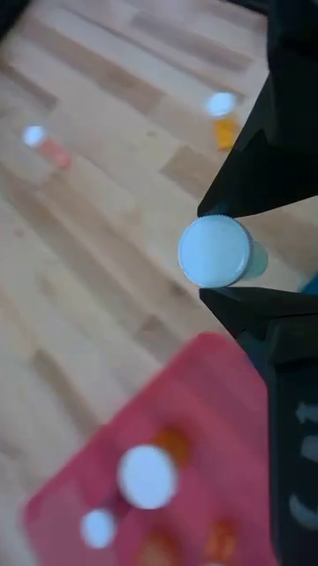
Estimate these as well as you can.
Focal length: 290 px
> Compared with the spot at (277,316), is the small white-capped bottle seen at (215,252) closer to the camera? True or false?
false
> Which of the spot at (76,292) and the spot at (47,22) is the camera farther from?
spot at (47,22)
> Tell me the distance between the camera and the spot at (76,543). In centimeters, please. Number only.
28.1
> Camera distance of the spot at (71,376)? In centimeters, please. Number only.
33.8
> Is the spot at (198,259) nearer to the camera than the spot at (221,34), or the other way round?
spot at (198,259)
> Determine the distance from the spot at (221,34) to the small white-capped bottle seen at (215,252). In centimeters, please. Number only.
42.9
